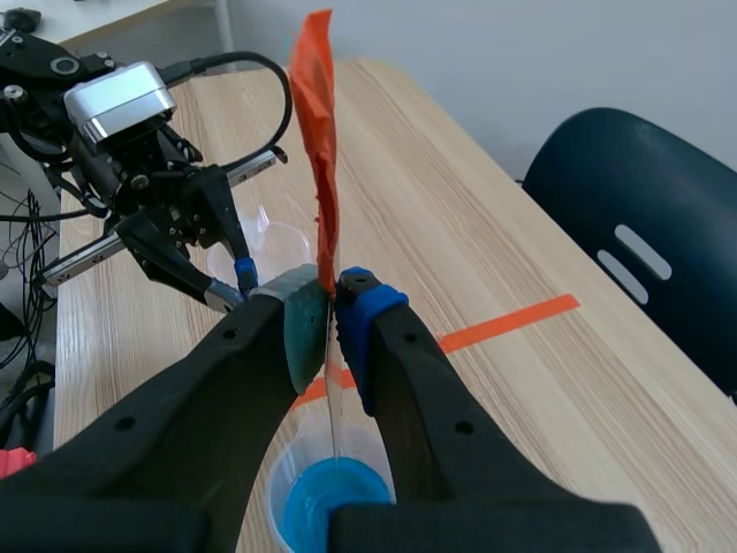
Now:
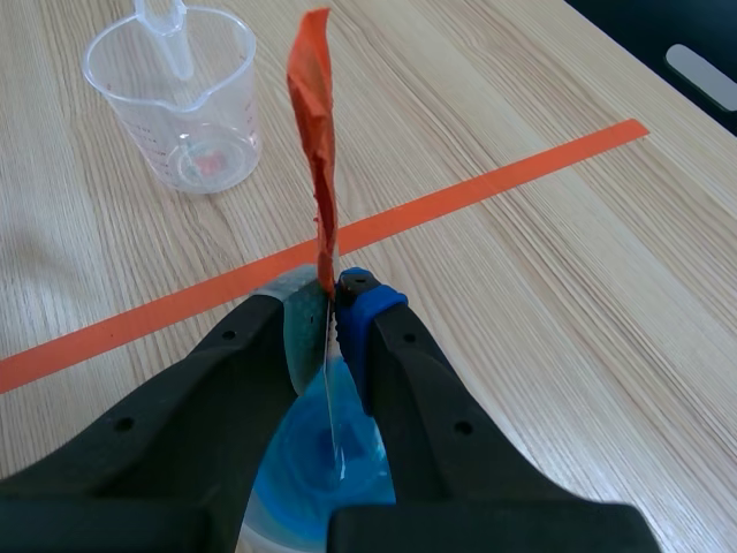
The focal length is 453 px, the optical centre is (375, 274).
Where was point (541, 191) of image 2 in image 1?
[495, 347]
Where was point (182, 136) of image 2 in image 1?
hidden
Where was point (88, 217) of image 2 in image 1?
[188, 346]
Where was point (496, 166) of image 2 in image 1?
[466, 326]
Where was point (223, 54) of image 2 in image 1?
[288, 248]
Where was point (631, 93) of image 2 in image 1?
[570, 273]
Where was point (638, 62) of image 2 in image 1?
[578, 249]
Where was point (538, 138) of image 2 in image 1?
[498, 306]
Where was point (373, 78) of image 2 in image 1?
[386, 254]
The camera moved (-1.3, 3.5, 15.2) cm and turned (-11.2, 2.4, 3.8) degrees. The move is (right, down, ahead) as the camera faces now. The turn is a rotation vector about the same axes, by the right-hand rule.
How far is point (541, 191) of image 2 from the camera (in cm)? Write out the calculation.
Same point in image 1: (495, 347)
Lens distortion: small
With the camera's turn undone = (495, 347) rotated by (11.2, -2.4, -3.8) degrees = (475, 250)
Shift in x = 475 - 541 = -66 px
Pixels from centre = 475 - 375 = 100 px
Depth = (focal length · move right - pixels from centre · move ahead) / shift = (453 · (-1.3) - 100 · 15.2) / (-66) = (-588.9 - 1520) / (-66) = -2108.9 / (-66) = 32.0 cm
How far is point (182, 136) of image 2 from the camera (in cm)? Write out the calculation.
Same point in image 1: hidden, so can't triangulate
Depth by eye ≈ 25.3 cm
